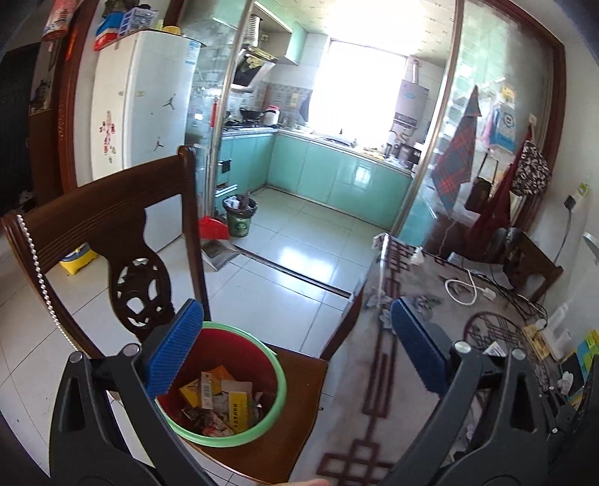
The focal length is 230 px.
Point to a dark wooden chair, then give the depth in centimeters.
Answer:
(300, 419), 46.4 centimeters

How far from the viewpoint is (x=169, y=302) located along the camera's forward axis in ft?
1.54

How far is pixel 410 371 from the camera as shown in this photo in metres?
0.31

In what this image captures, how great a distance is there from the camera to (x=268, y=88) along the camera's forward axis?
2857 mm

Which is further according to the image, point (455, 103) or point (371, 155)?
point (371, 155)

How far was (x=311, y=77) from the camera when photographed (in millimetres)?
2628

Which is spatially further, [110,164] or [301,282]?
[301,282]

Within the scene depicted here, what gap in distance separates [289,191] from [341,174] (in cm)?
70.8

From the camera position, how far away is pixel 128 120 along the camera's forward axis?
843mm

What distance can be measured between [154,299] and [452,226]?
1355mm

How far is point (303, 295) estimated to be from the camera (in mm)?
1472

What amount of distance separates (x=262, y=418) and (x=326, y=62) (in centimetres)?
353.6

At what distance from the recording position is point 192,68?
104.5 centimetres

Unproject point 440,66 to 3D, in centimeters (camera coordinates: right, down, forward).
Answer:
(183.4, -217.5, 193.6)

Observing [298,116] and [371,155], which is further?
[298,116]

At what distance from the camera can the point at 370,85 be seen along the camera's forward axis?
8.040 ft

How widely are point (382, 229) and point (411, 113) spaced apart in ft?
5.01

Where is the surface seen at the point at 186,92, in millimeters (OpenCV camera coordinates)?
(-699, -890, 1110)

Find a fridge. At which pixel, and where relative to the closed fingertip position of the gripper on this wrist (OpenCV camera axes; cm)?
(142, 112), offset (-83.1, -68.8, 76.3)
